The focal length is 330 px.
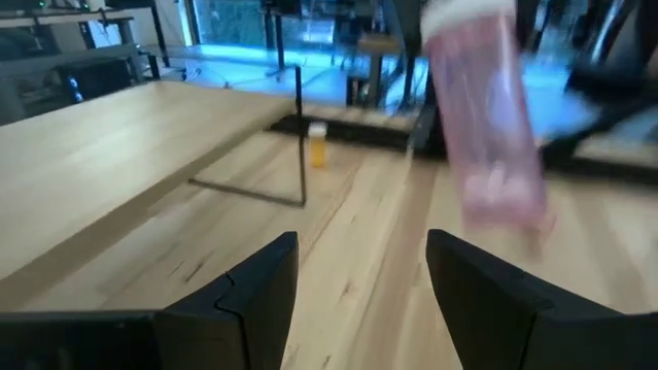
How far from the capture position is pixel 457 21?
8.8 cm

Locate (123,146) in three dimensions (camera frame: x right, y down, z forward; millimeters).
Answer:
(-157, -29, 255)

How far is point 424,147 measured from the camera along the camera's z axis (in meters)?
0.562

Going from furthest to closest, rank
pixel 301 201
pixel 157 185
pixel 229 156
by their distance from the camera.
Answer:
pixel 229 156 > pixel 301 201 > pixel 157 185

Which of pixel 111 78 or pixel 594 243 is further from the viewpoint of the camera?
pixel 111 78

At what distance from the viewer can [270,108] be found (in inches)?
13.15

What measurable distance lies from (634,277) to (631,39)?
2875 mm

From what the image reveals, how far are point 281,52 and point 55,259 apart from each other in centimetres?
452.7

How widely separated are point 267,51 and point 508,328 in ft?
16.031

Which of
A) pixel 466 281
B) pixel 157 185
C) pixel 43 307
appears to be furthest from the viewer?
pixel 43 307

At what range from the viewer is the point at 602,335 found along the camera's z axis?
0.044 metres

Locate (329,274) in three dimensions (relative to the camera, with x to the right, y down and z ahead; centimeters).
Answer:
(0.0, 9.2, 34.1)

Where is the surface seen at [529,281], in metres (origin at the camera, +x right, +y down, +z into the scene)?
(0.042, 0.020, 0.068)

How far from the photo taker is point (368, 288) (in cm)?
32.6

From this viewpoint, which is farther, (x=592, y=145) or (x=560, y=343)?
(x=592, y=145)

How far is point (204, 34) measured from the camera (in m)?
4.743

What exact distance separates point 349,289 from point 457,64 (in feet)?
0.888

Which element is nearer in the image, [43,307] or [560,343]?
[560,343]

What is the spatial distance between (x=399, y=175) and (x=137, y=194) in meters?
0.391

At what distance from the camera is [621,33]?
7.696 feet

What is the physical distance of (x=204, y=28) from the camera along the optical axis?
4689mm

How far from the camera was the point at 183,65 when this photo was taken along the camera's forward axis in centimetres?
427.8

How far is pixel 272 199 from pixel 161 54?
4537 millimetres
